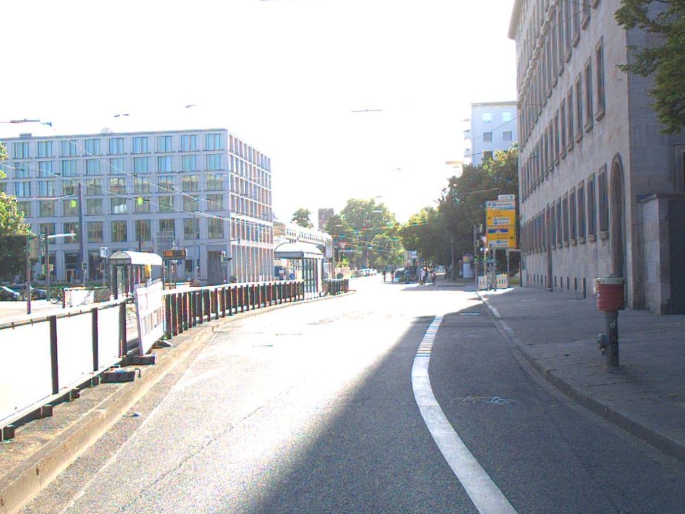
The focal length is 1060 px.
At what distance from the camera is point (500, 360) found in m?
17.4

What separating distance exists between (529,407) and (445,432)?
2202 millimetres

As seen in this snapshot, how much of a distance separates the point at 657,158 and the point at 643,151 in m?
0.45

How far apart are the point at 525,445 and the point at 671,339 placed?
9.97 meters

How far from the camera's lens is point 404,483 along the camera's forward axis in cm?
771

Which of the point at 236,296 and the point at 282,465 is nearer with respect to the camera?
the point at 282,465

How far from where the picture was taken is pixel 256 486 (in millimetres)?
7615

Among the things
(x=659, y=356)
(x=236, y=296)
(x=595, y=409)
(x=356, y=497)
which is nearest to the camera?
(x=356, y=497)

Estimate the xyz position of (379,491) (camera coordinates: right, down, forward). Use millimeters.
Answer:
(263, 1583, 7453)

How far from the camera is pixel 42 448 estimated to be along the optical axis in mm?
7998

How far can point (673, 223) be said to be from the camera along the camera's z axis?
1136 inches

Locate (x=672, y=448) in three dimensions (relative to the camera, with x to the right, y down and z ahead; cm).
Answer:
(292, 162, 933)

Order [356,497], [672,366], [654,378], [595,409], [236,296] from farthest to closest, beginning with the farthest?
[236,296]
[672,366]
[654,378]
[595,409]
[356,497]

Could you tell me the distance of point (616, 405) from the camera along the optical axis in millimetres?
11193

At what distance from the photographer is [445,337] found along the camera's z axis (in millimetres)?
23391

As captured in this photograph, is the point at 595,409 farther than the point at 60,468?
Yes

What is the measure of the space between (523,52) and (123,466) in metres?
73.1

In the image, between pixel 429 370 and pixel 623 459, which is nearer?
pixel 623 459

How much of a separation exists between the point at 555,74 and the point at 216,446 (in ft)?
153

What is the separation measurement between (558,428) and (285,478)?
11.9ft

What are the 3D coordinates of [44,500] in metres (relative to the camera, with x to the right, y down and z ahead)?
(-2.01, 1.57, 7.11)

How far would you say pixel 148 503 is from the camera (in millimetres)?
7062

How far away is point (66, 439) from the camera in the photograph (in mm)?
8465
